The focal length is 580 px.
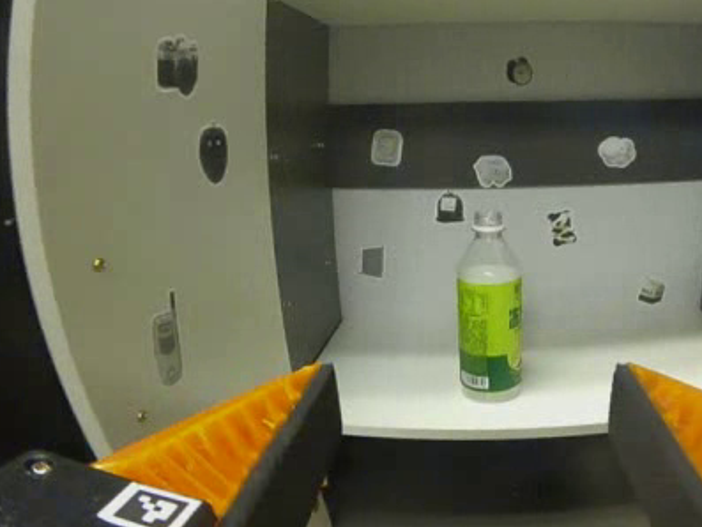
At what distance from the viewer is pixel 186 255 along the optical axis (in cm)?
32.9

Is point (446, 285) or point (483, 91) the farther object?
point (446, 285)

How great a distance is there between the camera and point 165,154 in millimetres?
298

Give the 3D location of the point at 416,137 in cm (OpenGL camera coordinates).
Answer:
(7.8, 17.4, -66.7)

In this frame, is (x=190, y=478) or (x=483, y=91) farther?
(x=483, y=91)

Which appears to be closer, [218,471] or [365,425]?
[218,471]

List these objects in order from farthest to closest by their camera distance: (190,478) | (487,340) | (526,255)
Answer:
(526,255) > (487,340) > (190,478)

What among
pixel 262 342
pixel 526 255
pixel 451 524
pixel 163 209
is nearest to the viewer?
pixel 163 209

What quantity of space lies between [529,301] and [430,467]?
0.286m

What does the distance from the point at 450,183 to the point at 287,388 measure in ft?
1.818

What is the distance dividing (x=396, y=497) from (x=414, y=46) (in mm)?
634

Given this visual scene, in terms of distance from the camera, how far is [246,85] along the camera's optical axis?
0.390m

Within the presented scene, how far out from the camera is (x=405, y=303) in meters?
0.741

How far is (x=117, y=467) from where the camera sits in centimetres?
11.0

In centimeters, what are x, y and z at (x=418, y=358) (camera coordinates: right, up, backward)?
(7.3, -12.6, -64.8)

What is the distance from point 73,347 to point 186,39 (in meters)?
0.204

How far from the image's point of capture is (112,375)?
25.5cm

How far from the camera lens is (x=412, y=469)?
70.8cm

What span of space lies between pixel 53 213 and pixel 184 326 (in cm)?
13.0

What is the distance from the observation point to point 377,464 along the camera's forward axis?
72.7 centimetres

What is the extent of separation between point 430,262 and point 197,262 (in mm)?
421

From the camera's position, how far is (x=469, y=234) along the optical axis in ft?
2.265

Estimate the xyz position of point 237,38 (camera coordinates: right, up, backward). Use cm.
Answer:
(-8.6, 17.3, -36.6)
